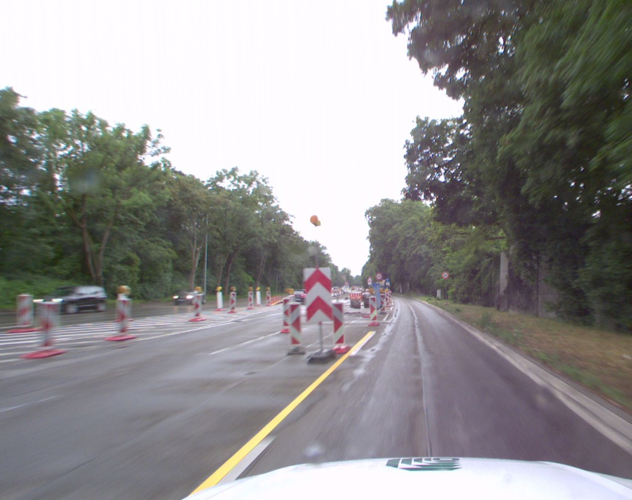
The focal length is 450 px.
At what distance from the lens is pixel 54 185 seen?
36704 mm

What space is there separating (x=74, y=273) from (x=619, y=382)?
40.6 m

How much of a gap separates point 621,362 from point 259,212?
59455 mm

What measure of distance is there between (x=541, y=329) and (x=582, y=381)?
23.3 feet

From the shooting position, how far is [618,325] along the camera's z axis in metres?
12.4

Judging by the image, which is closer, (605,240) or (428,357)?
(428,357)

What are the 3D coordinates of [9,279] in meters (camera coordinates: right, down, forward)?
(-19.63, 2.17, 35.35)

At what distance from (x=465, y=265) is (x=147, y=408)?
1496 inches

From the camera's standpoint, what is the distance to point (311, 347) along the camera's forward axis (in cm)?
1166

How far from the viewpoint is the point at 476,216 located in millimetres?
27609

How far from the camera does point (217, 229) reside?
211 ft

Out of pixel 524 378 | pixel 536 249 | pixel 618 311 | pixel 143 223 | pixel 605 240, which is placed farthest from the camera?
pixel 143 223

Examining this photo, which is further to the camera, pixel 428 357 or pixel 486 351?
pixel 486 351

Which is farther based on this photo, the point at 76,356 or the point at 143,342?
the point at 143,342

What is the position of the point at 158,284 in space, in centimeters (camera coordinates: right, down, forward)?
(-1417, 344, 4686)

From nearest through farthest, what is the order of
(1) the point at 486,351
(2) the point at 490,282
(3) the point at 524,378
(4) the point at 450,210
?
(3) the point at 524,378
(1) the point at 486,351
(4) the point at 450,210
(2) the point at 490,282

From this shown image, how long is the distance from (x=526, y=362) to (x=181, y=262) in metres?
49.9

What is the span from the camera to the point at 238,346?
12932mm

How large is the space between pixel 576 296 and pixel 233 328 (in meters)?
13.7

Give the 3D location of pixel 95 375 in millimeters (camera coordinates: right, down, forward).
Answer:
(-3863, 2299, 9176)

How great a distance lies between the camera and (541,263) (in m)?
22.4

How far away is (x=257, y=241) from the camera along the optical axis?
67.7m

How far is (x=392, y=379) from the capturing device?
7.39 m
